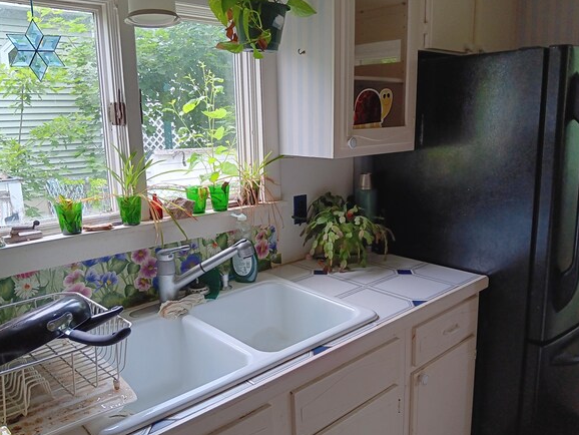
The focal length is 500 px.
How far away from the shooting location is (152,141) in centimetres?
157

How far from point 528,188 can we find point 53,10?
1.51 meters

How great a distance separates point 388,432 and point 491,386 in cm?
56

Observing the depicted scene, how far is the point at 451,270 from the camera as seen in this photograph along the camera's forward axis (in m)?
1.83

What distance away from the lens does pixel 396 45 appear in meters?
1.76

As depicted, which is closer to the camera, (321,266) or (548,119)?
(548,119)

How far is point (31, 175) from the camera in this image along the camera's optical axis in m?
1.36

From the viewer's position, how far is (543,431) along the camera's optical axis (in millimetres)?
1754

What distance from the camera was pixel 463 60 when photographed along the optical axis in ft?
5.61

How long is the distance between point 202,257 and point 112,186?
0.37 m

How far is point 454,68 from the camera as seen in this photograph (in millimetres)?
1736

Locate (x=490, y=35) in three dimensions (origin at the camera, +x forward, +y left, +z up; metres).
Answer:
(2.09, -0.86, 0.77)

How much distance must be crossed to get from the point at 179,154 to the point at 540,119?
1160 mm

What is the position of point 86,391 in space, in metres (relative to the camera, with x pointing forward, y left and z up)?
(1.01, 0.41, -0.35)

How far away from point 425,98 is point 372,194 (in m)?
0.42

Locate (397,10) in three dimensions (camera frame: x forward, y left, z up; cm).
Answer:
(172, -38, 72)

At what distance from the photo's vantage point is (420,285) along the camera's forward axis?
65.8 inches

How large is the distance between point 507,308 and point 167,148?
128 centimetres

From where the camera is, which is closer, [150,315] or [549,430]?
[150,315]

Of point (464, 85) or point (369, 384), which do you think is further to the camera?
point (464, 85)

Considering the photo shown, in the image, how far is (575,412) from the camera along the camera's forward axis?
6.27 ft
